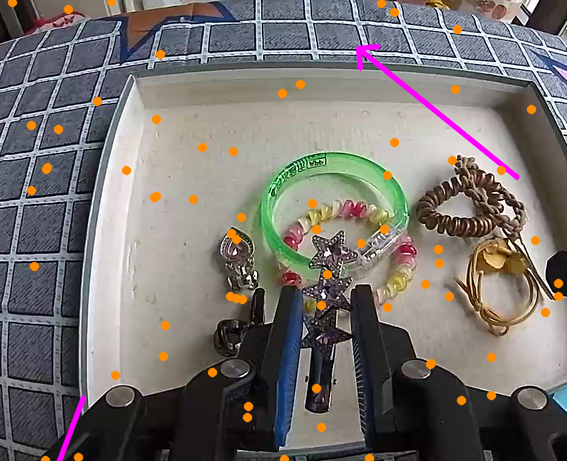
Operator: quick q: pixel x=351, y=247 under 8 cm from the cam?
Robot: No.
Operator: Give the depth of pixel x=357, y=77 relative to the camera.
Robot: Approx. 22.5 cm.
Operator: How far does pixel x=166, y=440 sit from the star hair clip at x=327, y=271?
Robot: Approx. 8.1 cm.
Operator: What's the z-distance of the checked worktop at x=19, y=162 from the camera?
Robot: Approx. 22.4 cm.
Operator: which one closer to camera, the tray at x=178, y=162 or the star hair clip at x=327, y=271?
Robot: The star hair clip.
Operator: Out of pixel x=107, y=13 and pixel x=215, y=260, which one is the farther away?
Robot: Pixel x=107, y=13.
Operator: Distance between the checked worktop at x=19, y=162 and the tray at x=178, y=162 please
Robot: Approx. 13.1 cm.
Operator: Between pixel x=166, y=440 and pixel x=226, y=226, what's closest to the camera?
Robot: Pixel x=166, y=440.
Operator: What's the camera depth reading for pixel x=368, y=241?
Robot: Approx. 18.3 cm.
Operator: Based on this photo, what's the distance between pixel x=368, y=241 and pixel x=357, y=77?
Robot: Approx. 11.3 cm.
